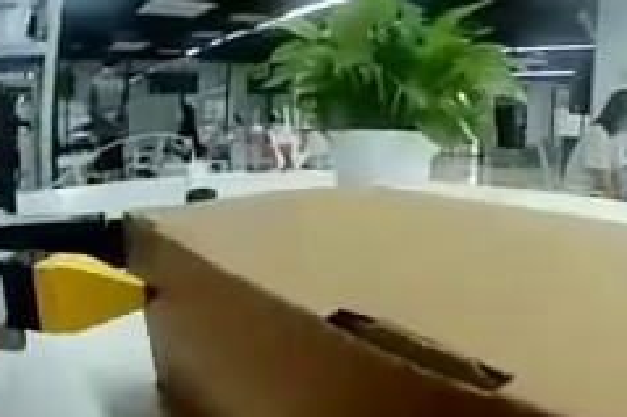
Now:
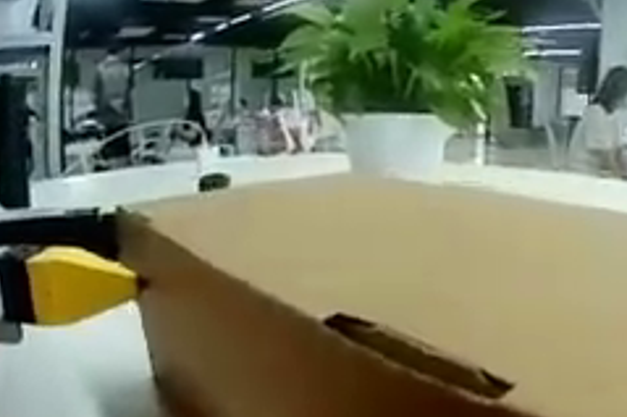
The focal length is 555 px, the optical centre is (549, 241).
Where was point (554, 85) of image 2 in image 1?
[548, 105]
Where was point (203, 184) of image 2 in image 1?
[191, 197]
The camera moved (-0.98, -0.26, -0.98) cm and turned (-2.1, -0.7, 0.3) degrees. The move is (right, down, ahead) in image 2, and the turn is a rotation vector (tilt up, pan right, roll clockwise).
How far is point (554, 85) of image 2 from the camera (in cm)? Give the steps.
In image 1: (548, 105)
Lens distortion: small
With the camera's turn undone = (548, 105) rotated by (2.1, 0.7, -0.3) degrees = (554, 83)
Shift in y = 83 - 85 = -2 px, too small to triangulate
Depth by eye ≈ 502.1 cm
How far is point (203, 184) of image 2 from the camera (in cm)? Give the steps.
In image 1: (191, 197)
Lens distortion: too large to triangulate
Depth by eye ≈ 82.7 cm
